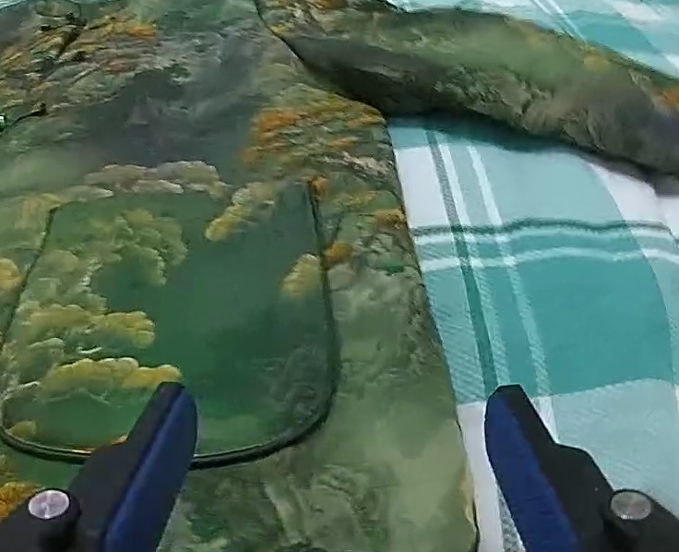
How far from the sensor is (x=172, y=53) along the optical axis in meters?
0.348

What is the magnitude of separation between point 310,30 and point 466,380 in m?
0.265

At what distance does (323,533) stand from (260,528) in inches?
0.67

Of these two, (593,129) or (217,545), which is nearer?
(217,545)

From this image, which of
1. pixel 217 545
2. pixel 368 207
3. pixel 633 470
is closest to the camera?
pixel 217 545

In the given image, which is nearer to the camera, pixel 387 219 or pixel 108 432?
pixel 108 432

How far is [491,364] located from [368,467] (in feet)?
0.268

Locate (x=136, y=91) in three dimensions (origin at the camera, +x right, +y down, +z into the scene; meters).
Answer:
(-0.123, -0.110, 0.317)

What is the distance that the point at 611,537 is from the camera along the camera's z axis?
0.070 m

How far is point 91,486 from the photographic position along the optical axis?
80 millimetres

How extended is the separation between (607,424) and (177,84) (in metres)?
0.289

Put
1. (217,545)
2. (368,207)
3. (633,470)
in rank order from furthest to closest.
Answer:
1. (368,207)
2. (633,470)
3. (217,545)

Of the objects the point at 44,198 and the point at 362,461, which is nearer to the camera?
the point at 362,461

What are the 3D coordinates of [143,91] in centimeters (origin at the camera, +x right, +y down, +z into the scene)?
(-11.8, -11.0, 31.6)

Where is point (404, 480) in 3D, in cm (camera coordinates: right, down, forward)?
(1.8, 5.7, 15.1)

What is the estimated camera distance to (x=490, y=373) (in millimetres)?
212

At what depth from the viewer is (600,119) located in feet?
0.983

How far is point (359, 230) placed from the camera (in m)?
0.228

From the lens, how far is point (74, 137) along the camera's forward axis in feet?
0.936

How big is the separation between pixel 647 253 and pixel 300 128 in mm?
188

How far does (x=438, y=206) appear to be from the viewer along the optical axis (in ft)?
0.894

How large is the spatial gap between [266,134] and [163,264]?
0.098 m

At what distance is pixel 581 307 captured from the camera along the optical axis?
0.235 meters
